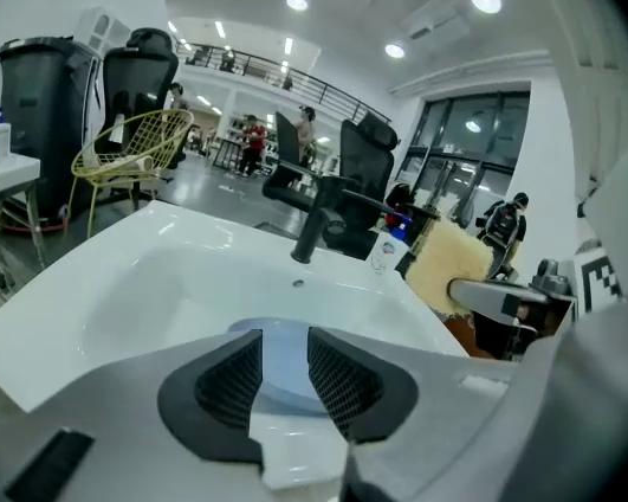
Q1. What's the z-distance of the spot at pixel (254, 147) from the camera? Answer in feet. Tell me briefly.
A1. Approximately 11.9 feet.

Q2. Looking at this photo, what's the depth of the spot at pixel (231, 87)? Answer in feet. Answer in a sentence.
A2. That's 11.6 feet.

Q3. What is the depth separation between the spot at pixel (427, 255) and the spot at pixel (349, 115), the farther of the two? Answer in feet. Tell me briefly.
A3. Just about 15.2 feet.

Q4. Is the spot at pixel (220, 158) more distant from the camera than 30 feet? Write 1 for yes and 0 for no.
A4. 0

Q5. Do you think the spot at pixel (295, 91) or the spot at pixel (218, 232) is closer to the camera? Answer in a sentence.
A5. The spot at pixel (218, 232) is closest.

